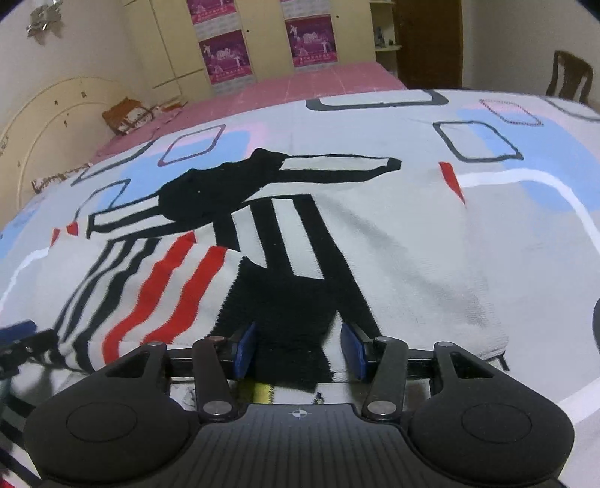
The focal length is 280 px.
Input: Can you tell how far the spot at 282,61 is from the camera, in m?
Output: About 1.97 m.
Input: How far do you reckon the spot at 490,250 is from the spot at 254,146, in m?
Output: About 0.31 m.
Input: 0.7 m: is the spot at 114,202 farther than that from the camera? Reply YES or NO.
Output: NO.
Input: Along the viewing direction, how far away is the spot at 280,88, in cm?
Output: About 138 cm.
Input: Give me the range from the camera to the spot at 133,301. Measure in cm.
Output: About 19 cm.
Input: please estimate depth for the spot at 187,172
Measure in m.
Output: About 0.33 m.
